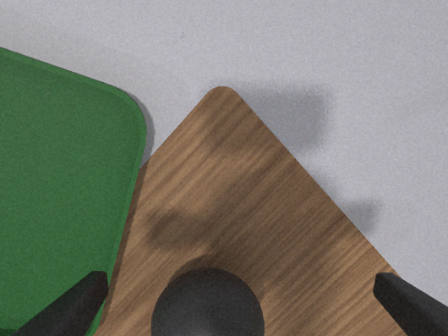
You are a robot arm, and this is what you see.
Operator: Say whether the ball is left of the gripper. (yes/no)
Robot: yes
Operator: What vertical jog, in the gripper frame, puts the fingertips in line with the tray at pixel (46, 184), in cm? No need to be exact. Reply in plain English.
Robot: To bring the jaws onto the tray vertically in the wrist view, the gripper should travel 2 cm up.
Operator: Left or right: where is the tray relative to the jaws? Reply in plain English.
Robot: For alignment with the tray, the direction of travel is left.
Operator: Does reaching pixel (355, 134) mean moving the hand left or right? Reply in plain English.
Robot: In this image, pixel (355, 134) sits on the gripper's right.
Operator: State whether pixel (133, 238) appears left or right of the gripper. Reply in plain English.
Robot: With respect to the fingers, pixel (133, 238) is located on the left.
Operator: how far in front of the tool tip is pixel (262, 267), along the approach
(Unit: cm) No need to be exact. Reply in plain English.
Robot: Only counting the approach direction, pixel (262, 267) is forward of the fingertip plane by 9 cm.
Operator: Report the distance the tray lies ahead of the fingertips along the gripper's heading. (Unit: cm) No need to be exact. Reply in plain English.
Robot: The forward distance from the fingertips along the approach axis to the tray is 6 cm.
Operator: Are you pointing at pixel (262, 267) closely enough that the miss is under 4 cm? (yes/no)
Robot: no
